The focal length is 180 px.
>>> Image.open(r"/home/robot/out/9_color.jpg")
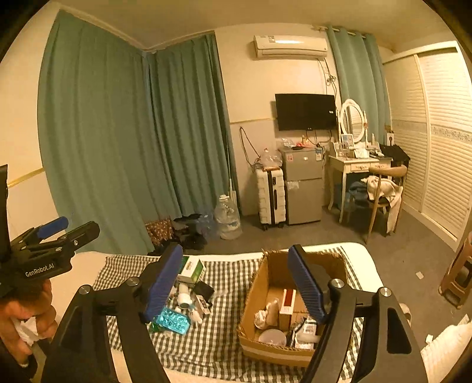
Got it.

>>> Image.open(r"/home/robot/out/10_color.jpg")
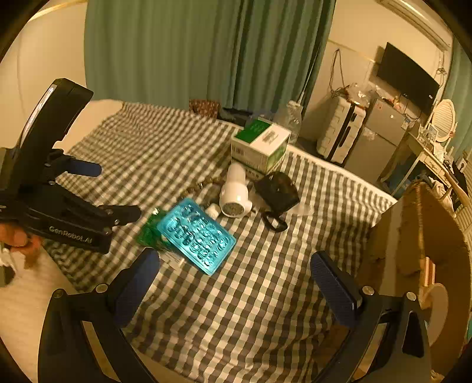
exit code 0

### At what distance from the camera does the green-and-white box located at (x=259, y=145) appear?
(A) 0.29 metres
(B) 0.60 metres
(A) 0.29 metres

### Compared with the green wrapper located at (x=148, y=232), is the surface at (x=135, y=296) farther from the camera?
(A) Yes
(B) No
(B) No

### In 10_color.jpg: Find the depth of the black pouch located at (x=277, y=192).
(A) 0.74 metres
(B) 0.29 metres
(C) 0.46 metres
(B) 0.29 metres

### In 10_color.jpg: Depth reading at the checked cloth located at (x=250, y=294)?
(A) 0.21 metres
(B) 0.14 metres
(A) 0.21 metres

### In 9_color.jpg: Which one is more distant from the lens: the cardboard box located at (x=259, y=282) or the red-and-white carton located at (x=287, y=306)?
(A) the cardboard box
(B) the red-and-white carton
(A) the cardboard box

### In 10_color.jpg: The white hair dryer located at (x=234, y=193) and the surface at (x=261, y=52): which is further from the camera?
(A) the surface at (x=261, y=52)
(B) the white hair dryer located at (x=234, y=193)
(A) the surface at (x=261, y=52)

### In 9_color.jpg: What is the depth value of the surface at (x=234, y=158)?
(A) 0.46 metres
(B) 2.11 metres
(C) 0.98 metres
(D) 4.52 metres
(B) 2.11 metres

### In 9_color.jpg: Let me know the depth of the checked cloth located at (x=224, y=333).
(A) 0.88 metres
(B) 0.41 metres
(B) 0.41 metres

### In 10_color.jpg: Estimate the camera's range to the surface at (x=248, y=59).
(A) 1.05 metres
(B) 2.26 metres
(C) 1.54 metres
(C) 1.54 metres

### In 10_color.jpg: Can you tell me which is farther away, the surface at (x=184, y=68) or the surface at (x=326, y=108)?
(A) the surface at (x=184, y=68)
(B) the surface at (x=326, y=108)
(B) the surface at (x=326, y=108)

